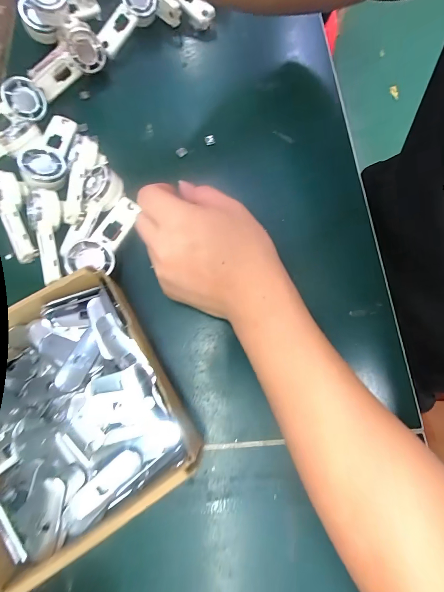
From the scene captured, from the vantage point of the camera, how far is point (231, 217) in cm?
23.1

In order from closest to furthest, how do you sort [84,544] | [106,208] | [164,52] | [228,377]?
[84,544] < [228,377] < [106,208] < [164,52]

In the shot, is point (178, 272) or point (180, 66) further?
point (180, 66)

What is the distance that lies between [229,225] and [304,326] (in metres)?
0.095

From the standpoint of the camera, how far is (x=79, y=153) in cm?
28.2

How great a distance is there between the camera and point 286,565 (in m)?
0.213

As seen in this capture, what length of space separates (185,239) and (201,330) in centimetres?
9.1

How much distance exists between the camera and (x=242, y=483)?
23.0 cm

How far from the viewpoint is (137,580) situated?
217 millimetres

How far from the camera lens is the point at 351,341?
26.0 cm

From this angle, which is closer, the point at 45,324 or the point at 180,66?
the point at 45,324

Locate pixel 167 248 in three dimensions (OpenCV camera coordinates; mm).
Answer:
(-41, -36, 218)

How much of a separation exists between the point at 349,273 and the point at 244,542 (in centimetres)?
23.9

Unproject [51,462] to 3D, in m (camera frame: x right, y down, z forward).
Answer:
(-0.118, 0.116, 0.200)

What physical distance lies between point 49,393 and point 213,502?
0.152 metres

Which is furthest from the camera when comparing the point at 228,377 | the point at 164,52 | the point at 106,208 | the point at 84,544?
the point at 164,52

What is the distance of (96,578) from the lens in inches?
8.49

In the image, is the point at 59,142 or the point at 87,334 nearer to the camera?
the point at 87,334

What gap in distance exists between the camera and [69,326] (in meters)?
0.225

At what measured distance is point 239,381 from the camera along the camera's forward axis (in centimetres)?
25.1

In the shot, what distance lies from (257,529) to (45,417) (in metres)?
0.183

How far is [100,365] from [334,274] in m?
0.220

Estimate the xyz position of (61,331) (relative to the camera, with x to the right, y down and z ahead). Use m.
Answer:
(-0.125, 0.028, 0.223)
